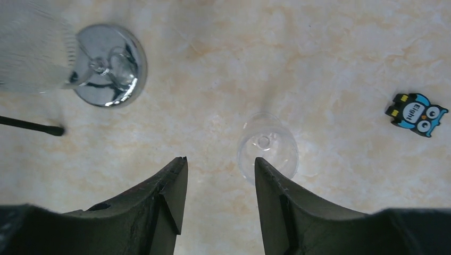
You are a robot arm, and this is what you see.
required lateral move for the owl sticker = right
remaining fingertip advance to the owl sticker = 157 mm
